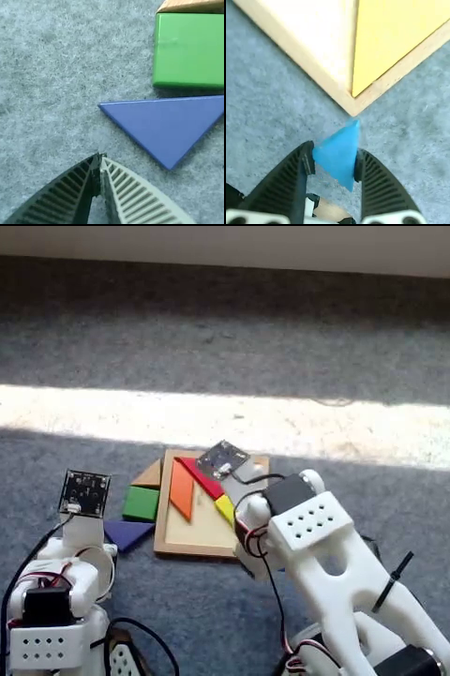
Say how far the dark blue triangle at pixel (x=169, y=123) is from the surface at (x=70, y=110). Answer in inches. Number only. 1.9
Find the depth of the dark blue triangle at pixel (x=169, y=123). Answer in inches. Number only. 4.6
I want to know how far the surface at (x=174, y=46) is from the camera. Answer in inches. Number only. 4.7
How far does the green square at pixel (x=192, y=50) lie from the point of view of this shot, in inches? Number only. 4.7
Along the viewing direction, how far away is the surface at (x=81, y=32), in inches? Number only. 5.3
